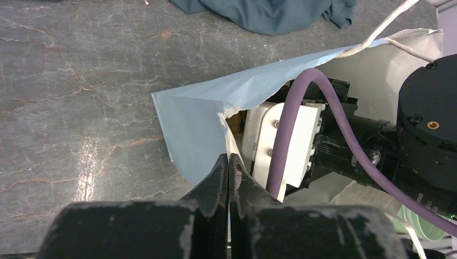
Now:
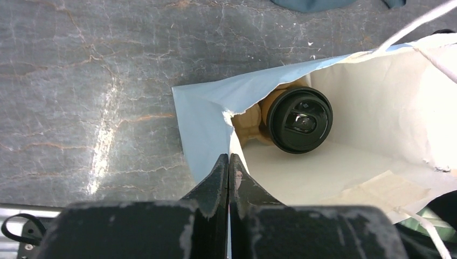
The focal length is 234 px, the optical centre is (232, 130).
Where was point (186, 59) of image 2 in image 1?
[172, 82]
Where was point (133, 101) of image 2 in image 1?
[125, 127]
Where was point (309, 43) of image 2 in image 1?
[280, 60]
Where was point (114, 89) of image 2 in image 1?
[105, 117]
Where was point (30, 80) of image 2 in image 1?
[18, 115]
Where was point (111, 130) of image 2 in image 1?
[104, 158]
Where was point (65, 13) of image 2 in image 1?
[54, 50]
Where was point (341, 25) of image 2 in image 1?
[304, 44]
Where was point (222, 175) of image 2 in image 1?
on the gripper
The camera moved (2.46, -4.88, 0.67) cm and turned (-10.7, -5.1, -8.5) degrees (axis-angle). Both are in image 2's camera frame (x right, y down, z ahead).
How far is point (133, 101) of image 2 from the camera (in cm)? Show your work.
Match in image 1: (125, 127)
Lens distortion: small
Corrected for the turn = (125, 127) rotated by (10.7, 5.1, 8.5) degrees = (152, 69)
Disparity in y = 69 - 101 = -32 px
Pixels from centre = 69 - 130 = -61 px
Depth = (focal length · move down - pixels from centre · move ahead) / disparity = (234 · (-4.88) - (-61) · 0.67) / (-32) = (-1141.92 - (-40.87)) / (-32) = -1101.05 / (-32) = 34.4 cm
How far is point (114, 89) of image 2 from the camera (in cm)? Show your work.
Match in image 1: (105, 117)
Lens distortion: small
Corrected for the turn = (105, 117) rotated by (10.7, 5.1, 8.5) degrees = (133, 57)
Disparity in y = 57 - 89 = -32 px
Pixels from centre = 57 - 130 = -73 px
Depth = (focal length · move down - pixels from centre · move ahead) / disparity = (234 · (-4.88) - (-73) · 0.67) / (-32) = (-1141.92 - (-48.91)) / (-32) = -1093.01 / (-32) = 34.2 cm
